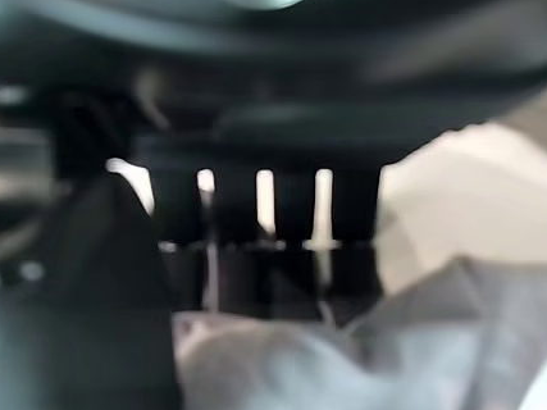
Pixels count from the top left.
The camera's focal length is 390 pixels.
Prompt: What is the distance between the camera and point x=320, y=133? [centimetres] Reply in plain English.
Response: Point x=320, y=133 lies at roughly 6.9 cm from the camera.

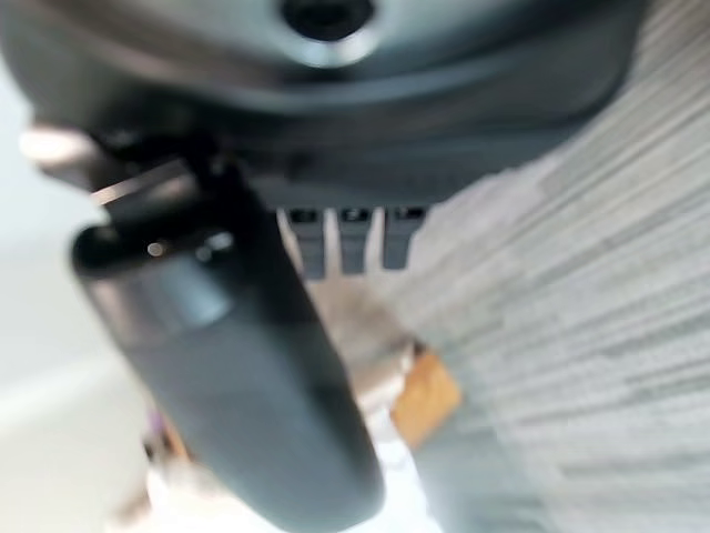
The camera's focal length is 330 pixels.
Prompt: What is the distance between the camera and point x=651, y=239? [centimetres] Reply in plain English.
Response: Point x=651, y=239 lies at roughly 51.9 cm from the camera.

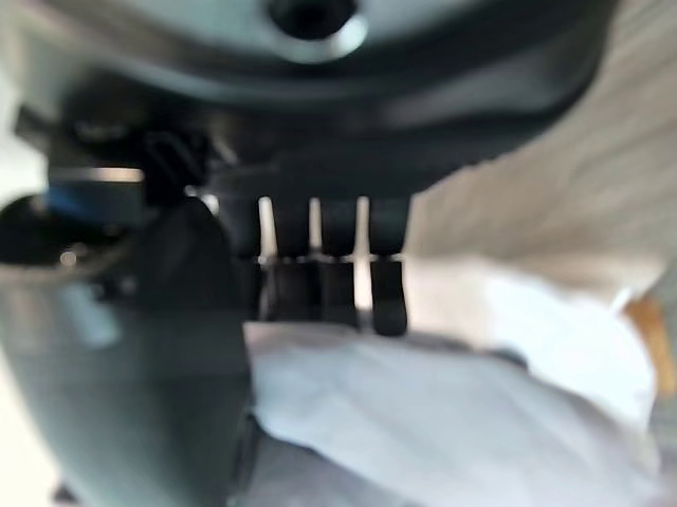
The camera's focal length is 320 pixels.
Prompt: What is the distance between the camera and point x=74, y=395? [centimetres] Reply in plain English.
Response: Point x=74, y=395 lies at roughly 6.0 cm from the camera.

